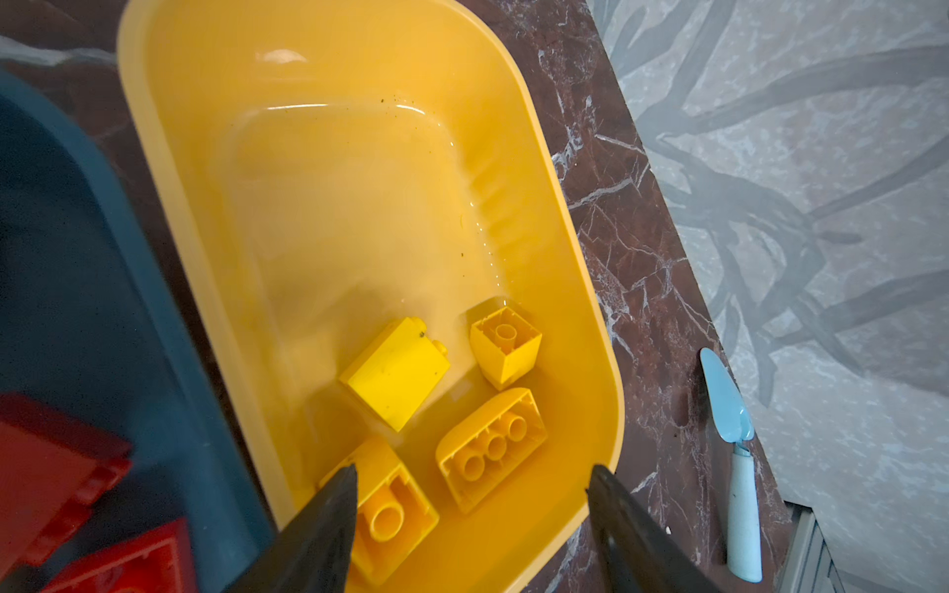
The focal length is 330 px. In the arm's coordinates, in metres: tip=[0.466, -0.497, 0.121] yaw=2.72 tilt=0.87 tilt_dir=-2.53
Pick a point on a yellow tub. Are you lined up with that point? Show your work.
Yellow tub: pixel (341, 134)
Where the gripper would land, going straight down: (392, 445)
Gap right in the image: about -0.034 m
Gap up in the image: about 0.154 m
Image right, in the arm's axes = (cos(yaw), sin(yaw)) = (cos(2.72), sin(2.72)) = (-0.912, 0.409)
Image up, in the arm's axes = (-sin(yaw), cos(yaw)) = (-0.409, -0.912)
Move = gap right * image right + gap up * image up = -0.034 * (-0.912, 0.409) + 0.154 * (-0.409, -0.912) = (-0.032, -0.154) m
Target = tip + move = (0.466, -0.497) + (-0.032, -0.154) = (0.434, -0.651) m
Distance to move = sqrt((-0.032)^2 + (-0.154)^2) = 0.157 m
Lined up (within 0.02 m)? 0.157 >= 0.02, so no
